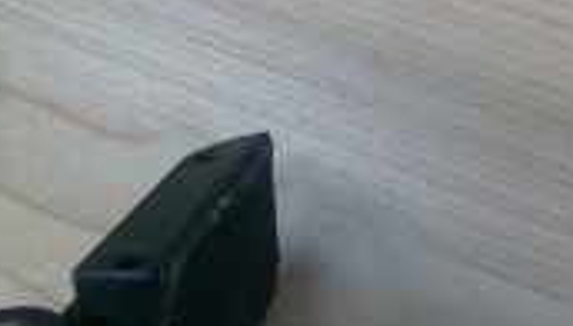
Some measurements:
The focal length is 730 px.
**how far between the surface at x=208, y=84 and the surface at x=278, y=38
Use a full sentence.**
The actual distance between the surface at x=208, y=84 and the surface at x=278, y=38 is close to 14 millimetres.

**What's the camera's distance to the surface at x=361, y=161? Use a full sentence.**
The scene depth at the surface at x=361, y=161 is 114 millimetres.

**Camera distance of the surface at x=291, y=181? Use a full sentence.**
The surface at x=291, y=181 lies at roughly 115 millimetres from the camera.

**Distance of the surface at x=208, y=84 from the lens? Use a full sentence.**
The scene depth at the surface at x=208, y=84 is 126 millimetres.

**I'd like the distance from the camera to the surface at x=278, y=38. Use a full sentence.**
Measured from the camera, the surface at x=278, y=38 is 128 millimetres away.

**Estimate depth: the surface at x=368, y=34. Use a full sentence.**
The camera is separated from the surface at x=368, y=34 by 125 millimetres.

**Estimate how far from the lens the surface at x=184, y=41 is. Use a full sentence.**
The distance from the camera to the surface at x=184, y=41 comes out to 131 millimetres.

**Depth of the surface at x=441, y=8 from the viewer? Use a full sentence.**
Along the camera's viewing axis, the surface at x=441, y=8 is 125 millimetres out.

